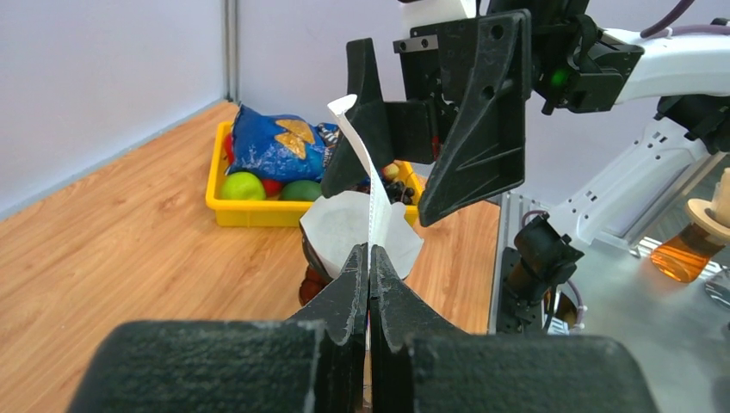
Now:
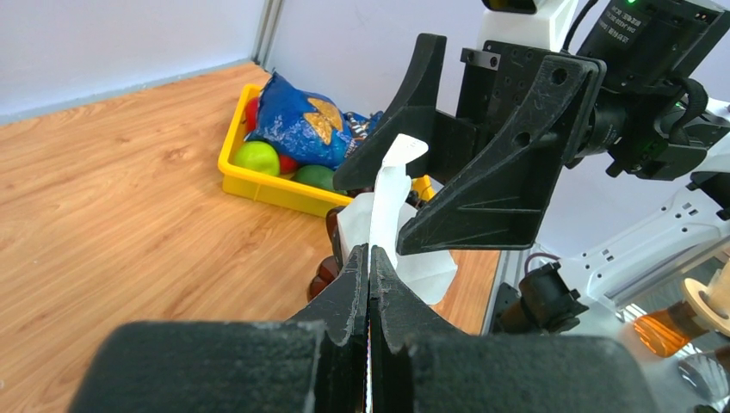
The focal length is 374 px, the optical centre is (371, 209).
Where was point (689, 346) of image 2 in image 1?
[711, 264]
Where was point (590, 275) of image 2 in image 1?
[578, 218]
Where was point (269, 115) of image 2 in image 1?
[242, 146]
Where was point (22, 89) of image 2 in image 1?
[23, 179]
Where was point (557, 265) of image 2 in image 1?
[546, 215]
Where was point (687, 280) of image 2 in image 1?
[690, 202]
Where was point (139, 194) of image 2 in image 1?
[142, 247]
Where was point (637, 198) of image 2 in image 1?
[619, 133]
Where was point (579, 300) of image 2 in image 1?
[572, 244]
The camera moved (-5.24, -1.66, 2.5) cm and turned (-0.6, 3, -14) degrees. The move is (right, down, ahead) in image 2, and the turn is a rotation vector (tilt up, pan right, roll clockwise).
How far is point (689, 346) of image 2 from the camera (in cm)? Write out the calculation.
Match in image 1: (711, 264)
Lens distortion: small
Without the rotation = (711, 264) rotated by (0.6, -3, 14) degrees = (655, 332)
Parallax in x = 655 - 689 = -34 px
Pixels from centre = 655 - 371 = 284 px
Depth = (focal length × move right - pixels from centre × move ahead) / parallax = (374 × (-5.24) - 284 × 2.5) / (-34) = (-1959.76 - 710) / (-34) = -2669.76 / (-34) = 78.5 cm
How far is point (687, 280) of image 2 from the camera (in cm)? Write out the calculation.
Match in image 1: (690, 202)
Lens distortion: small
Without the rotation = (690, 202) rotated by (0.6, -3, 14) degrees = (651, 270)
Parallax in x = 651 - 687 = -36 px
Pixels from centre = 651 - 371 = 280 px
Depth = (focal length × move right - pixels from centre × move ahead) / parallax = (374 × (-5.24) - 280 × 2.5) / (-36) = (-1959.76 - 700) / (-36) = -2659.76 / (-36) = 73.9 cm
